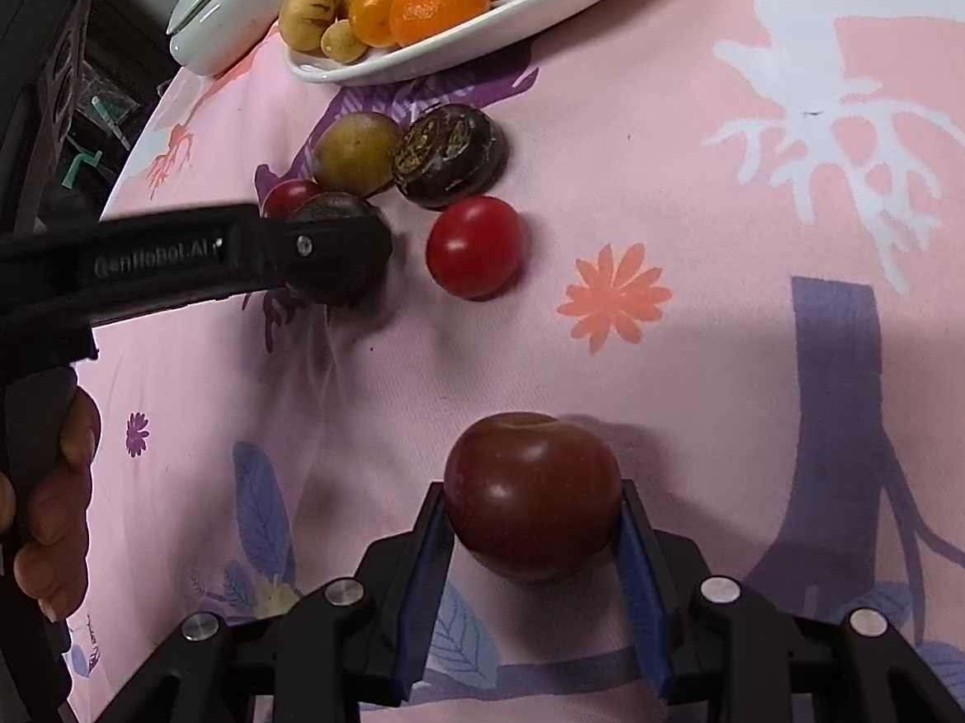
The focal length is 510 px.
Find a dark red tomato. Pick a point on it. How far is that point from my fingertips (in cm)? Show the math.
Where the fingertips would meet: pixel (540, 508), depth ≈ 12.9 cm
Dark red tomato: pixel (474, 244), depth ≈ 13.9 cm
Forward = object depth − fingertip depth = 13.9 − 12.9 = 1.0 cm
Right of the fingertips ≈ -1.8 cm
Down from the fingertips ≈ -7.2 cm
Distance = √(forward² + right² + down²) = √(1.0² + (-1.8)² + (-7.2)²) = 7.5 cm
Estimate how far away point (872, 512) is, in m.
0.10
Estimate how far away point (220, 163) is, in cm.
27.9
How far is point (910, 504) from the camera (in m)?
0.09
